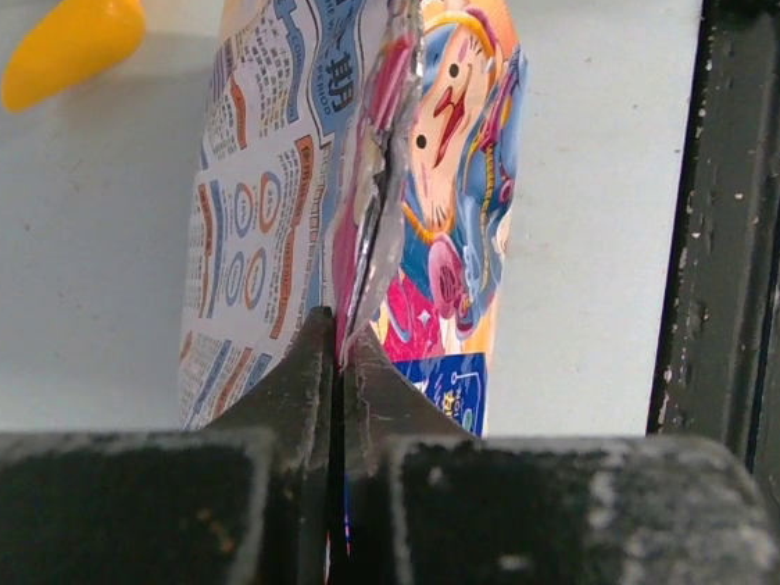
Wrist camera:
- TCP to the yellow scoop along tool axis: 28.3 cm
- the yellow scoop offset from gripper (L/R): 17.2 cm to the left
